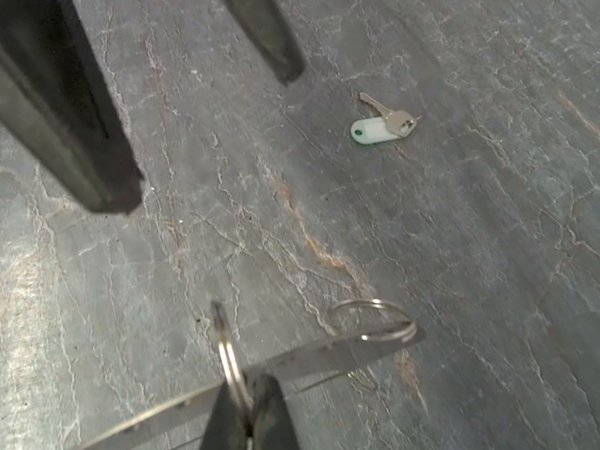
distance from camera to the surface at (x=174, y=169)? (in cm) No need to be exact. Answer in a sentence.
The estimated depth of the surface at (x=174, y=169) from the camera is 35 cm.
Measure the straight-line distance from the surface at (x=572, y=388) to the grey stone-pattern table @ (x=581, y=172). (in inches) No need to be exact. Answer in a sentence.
The real-world distance between the surface at (x=572, y=388) and the grey stone-pattern table @ (x=581, y=172) is approximately 6 in.
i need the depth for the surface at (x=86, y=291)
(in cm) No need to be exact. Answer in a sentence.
Along the camera's viewing axis, the surface at (x=86, y=291) is 31 cm out.
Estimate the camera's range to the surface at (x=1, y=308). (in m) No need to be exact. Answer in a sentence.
Measured from the camera, the surface at (x=1, y=308) is 0.30 m away.
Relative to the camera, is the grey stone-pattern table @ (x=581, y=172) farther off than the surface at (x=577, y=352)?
yes
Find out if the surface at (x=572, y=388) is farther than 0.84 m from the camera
no
